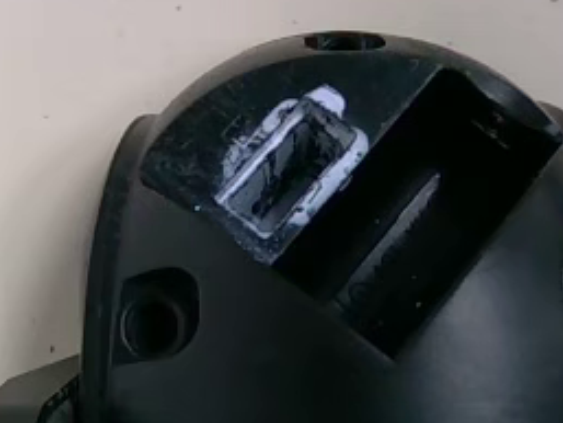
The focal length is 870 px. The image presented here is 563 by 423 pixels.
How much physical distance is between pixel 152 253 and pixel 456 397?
0.031 m

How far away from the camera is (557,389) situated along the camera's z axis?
7.7 cm

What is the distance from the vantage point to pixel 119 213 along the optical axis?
0.084m

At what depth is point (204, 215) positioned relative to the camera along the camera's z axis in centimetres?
8.2

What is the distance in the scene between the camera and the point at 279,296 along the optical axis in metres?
0.079

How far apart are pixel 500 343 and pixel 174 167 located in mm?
35

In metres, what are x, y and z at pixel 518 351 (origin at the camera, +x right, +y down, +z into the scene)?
(0.022, 0.013, 0.078)

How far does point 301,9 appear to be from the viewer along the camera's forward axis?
0.117 m

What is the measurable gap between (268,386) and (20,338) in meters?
0.041

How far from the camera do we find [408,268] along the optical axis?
8.1cm

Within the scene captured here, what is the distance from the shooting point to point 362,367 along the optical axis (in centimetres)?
7.6

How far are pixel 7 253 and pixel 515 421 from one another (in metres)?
0.065

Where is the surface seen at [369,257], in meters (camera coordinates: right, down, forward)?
(0.008, 0.005, 0.082)

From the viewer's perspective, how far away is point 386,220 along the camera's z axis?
84 millimetres

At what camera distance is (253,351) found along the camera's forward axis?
3.03 inches

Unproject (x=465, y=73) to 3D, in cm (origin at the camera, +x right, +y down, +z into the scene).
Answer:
(1.9, -1.4, 9.0)
